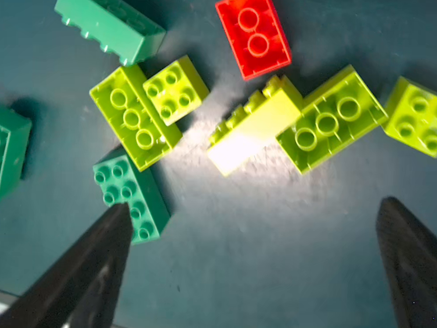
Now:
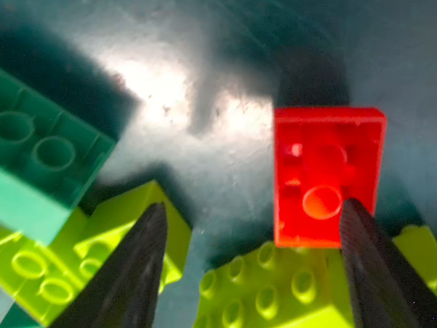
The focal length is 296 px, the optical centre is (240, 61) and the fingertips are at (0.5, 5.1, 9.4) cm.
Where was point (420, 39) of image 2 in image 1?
out of view
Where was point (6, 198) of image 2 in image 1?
[116, 32]
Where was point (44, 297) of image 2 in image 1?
[125, 124]
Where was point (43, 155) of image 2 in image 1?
[132, 22]
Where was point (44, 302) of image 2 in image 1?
[125, 128]
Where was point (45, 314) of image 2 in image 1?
[124, 138]
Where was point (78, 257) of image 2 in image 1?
[144, 91]
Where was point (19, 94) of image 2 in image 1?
[120, 3]
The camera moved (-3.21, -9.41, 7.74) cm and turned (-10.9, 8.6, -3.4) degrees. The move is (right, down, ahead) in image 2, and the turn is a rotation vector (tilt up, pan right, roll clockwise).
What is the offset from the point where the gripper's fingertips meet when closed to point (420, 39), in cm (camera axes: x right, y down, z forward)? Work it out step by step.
In image 1: out of view, so can't triangulate
Depth by eye ≈ 9.9 cm
Right of the camera = (x − centre x) × depth / focal length = (420 − 240) × 9.9 / 296 = 6.0 cm
Down from the camera = (y − centre y) × depth / focal length = (39 − 61) × 9.9 / 296 = -0.7 cm
Offset = (right, down, depth) − fingertips = (6.0, -0.7, 9.9) − (0.5, 5.1, 9.4) = (5.5, -5.8, 0.5) cm
Between the fingers? no
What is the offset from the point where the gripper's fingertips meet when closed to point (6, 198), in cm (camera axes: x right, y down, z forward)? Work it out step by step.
In image 1: (116, 32)
Lens distortion: small
Without the rotation = (116, 32) rotated by (10.9, -8.6, 3.4) degrees = (57, -41)
Disparity in y = -41 − 198 = -239 px
Pixels from centre = -41 − 61 = -102 px
Depth = (focal length × move down − pixels from centre × move ahead) / disparity = (296 × (-9.41) − (-102) × 7.74) / (-239) = (-2785.36 − (-789.48)) / (-239) = -1995.88 / (-239) = 8.4 cm
Right of the camera ≈ -6.7 cm
Down from the camera ≈ 3.6 cm
Offset = (right, down, depth) − fingertips = (-6.7, 3.6, 8.4) − (0.5, 5.1, 9.4) = (-7.2, -1.5, -1.0) cm
Between the fingers? no
